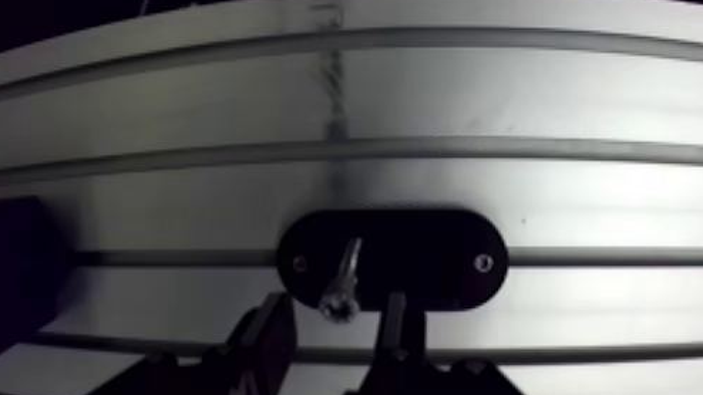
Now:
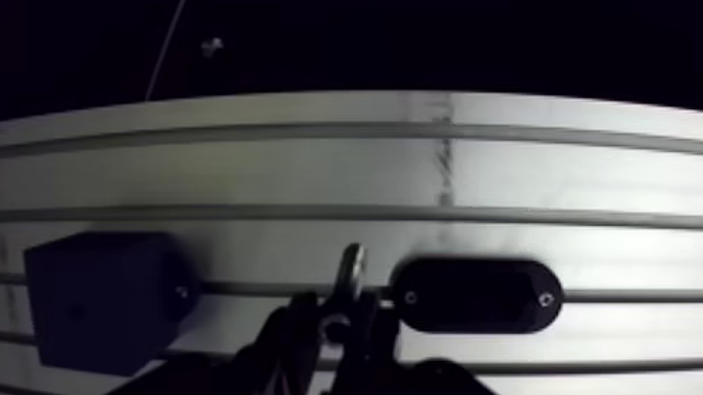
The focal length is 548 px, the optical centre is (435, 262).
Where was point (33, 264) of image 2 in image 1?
out of view
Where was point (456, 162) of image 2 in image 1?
[348, 80]
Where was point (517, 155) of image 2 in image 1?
[431, 66]
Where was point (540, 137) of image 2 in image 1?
[465, 42]
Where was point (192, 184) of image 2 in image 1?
[57, 137]
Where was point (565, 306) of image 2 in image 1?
[512, 271]
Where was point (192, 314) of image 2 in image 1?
[65, 291]
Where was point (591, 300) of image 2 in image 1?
[547, 263]
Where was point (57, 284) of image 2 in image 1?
out of view
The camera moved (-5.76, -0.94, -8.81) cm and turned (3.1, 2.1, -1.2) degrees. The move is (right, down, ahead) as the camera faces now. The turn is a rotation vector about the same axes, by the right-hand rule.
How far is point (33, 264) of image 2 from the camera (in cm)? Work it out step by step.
Match in image 1: out of view, so can't triangulate
Depth ≈ 26.1 cm
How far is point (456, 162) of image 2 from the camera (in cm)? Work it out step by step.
Match in image 1: (348, 80)
Lens distortion: too large to triangulate
Depth ≈ 32.2 cm
